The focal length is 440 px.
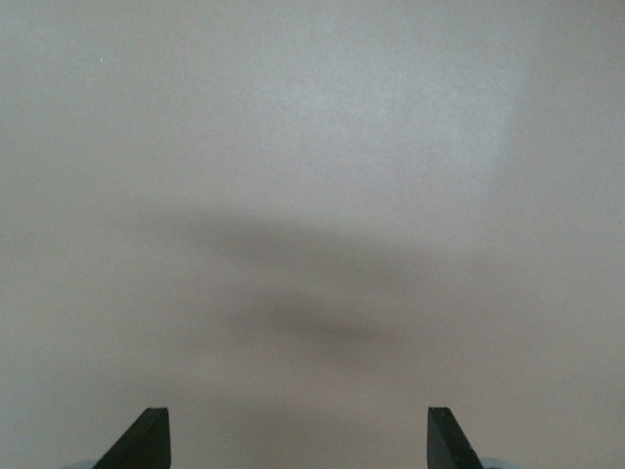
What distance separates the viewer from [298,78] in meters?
0.410

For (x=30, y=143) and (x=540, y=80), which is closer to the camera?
(x=540, y=80)

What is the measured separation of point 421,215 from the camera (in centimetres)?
42.1

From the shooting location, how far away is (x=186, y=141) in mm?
425

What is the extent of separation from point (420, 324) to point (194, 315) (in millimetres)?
231

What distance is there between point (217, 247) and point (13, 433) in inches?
12.49

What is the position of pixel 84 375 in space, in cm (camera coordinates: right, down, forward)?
(-24.4, 15.1, 46.9)

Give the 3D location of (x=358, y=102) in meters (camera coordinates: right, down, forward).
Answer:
(0.043, -0.122, 0.410)

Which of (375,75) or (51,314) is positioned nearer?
(375,75)

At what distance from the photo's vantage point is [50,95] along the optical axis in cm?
42.7

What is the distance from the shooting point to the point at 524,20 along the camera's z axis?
38.9 cm

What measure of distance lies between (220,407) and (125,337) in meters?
0.124

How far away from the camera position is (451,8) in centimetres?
39.2

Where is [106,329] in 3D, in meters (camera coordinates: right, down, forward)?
(-0.214, 0.099, 0.459)

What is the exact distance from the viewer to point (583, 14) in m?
0.385

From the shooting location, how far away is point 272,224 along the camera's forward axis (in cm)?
43.2

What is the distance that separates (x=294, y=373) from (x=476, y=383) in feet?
0.618

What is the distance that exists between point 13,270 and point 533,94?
0.539m

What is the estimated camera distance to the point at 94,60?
0.419 meters

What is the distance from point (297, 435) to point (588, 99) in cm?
43.9
